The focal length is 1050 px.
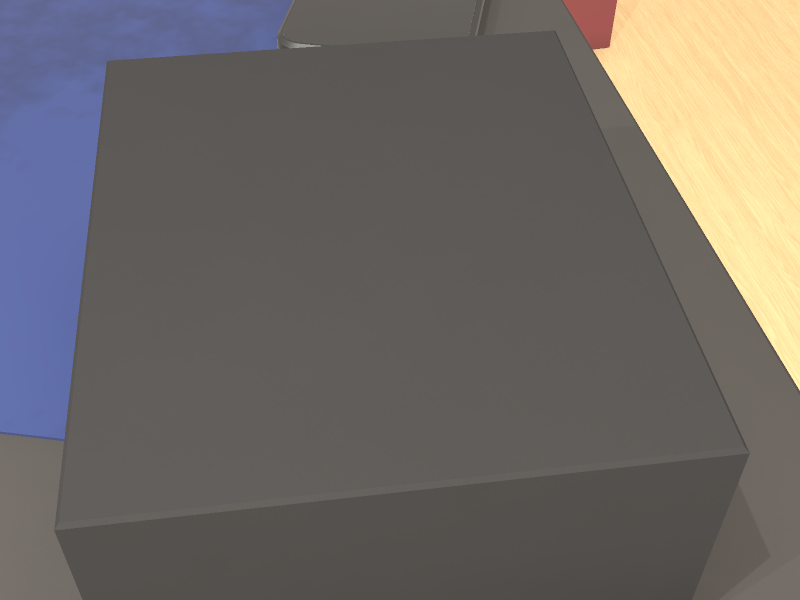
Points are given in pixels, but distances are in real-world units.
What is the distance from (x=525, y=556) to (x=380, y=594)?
0.027 m

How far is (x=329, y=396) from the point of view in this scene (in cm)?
18.0

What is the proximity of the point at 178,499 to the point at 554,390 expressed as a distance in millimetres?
66

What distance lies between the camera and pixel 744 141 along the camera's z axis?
1.906m

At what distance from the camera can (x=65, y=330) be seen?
0.901 feet

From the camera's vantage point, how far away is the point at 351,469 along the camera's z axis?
16.9 centimetres

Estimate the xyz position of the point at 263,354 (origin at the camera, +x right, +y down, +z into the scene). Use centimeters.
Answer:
(-2.4, 1.0, 18.7)

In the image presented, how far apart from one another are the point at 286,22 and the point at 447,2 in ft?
0.193

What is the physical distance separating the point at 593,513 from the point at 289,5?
27.0cm

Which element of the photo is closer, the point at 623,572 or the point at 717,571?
the point at 623,572

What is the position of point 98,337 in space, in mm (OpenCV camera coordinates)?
(-54, 7, 190)

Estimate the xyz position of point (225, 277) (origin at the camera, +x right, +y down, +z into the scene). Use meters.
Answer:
(-0.033, -0.004, 0.201)

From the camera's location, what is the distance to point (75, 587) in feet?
0.731

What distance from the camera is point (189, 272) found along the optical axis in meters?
0.202

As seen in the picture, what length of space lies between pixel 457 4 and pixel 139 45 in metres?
0.115

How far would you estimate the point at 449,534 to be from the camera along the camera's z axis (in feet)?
0.584

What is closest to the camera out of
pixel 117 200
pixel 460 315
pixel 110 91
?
pixel 460 315

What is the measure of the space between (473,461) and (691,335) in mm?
50

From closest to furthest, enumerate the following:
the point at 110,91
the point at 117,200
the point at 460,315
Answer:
the point at 460,315, the point at 117,200, the point at 110,91

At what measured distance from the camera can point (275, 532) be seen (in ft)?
0.560

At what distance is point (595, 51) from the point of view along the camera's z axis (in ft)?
6.952

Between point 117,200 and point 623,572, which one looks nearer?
point 623,572
